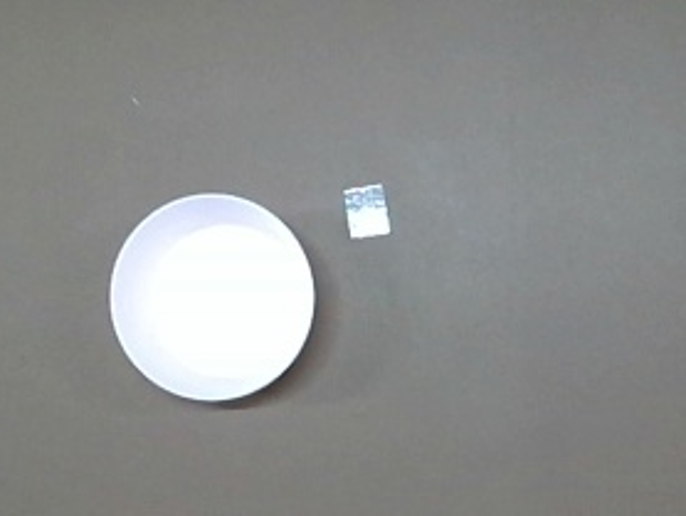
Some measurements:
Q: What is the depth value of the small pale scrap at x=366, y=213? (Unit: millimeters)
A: roughly 596 mm
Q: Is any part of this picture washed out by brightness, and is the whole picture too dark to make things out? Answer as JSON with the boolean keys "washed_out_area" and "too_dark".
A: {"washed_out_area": true, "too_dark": false}
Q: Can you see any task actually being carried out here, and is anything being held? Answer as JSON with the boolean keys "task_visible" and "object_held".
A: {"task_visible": false, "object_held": false}
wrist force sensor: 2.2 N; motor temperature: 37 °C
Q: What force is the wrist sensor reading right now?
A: 2.2 N
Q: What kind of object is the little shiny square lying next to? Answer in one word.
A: Bowl
